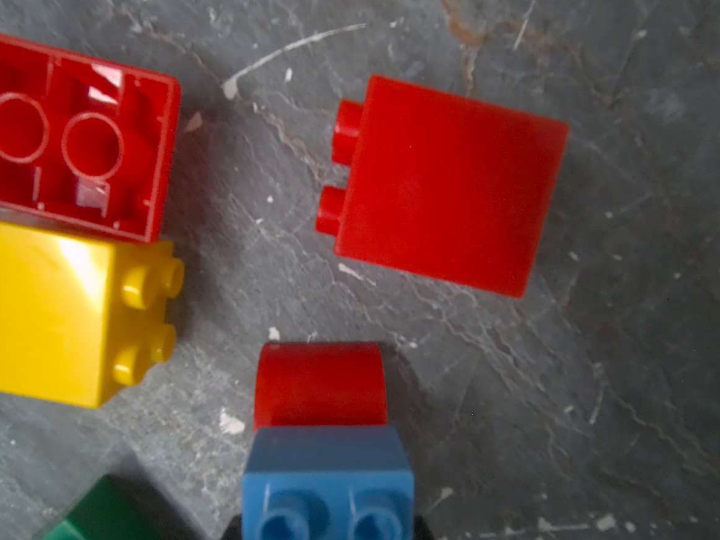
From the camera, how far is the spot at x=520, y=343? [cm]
That's 11.6 cm.
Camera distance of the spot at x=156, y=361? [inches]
Maybe 3.9 in.
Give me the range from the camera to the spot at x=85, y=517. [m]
The camera is 0.097 m from the spot at x=85, y=517.
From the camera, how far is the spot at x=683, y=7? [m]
Somewhere near 0.112 m.
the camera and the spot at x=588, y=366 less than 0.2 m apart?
yes
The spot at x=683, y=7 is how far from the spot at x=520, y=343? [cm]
Somewhere around 8.7 cm.
